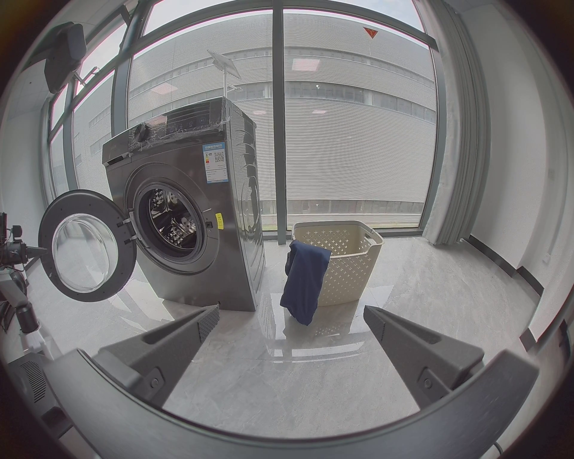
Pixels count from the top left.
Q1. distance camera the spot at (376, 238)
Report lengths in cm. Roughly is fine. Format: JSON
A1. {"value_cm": 63}

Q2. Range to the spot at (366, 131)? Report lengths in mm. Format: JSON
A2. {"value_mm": 1006}

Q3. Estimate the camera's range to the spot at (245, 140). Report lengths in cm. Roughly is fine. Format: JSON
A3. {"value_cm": 52}

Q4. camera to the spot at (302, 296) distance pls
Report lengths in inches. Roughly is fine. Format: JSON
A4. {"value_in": 21}

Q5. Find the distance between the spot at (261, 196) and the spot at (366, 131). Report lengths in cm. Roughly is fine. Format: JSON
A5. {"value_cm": 98}

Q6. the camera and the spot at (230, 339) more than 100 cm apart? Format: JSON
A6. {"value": false}

